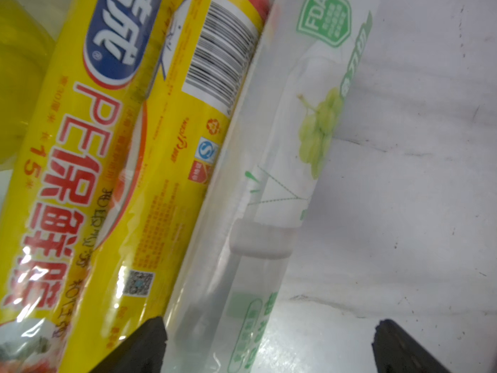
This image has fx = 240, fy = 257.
(1) displacement to the white green-printed plastic wrap roll, fingertip origin, gripper axes
(in inches) Answer in a sentence.
Solution: I'd say 0.2 inches left, 1.6 inches up and 0.8 inches forward.
